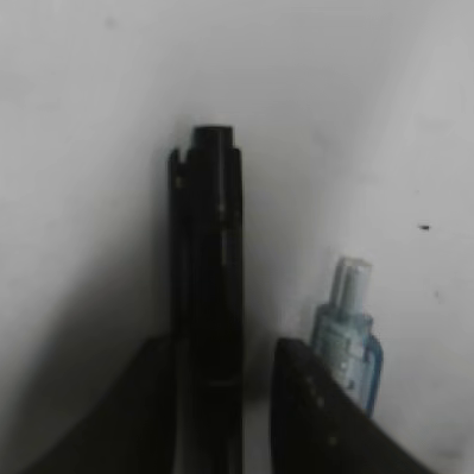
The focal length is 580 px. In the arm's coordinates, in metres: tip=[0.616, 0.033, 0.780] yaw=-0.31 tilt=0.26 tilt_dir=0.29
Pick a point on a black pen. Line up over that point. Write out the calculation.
Black pen: pixel (210, 235)
Going straight down, the gripper lands at: (223, 398)
Offset right in the picture ≈ -0.003 m
Offset up in the picture ≈ 0.035 m
Picture right, in the arm's axes = (cos(yaw), sin(yaw)) = (cos(-0.31), sin(-0.31)) = (0.952, -0.305)
Picture up, in the arm's axes = (-sin(yaw), cos(yaw)) = (0.305, 0.952)
Move = offset right · picture right + offset up · picture up = -0.003 · (0.952, -0.305) + 0.035 · (0.305, 0.952) = (0.008, 0.034) m
New position = tip + move = (0.616, 0.033) + (0.008, 0.034) = (0.624, 0.067) m
Length of the move = √(0.008² + 0.034²) = 0.035 m
Lined up before moving (within 0.02 m)? 0.035 ≥ 0.02, so no
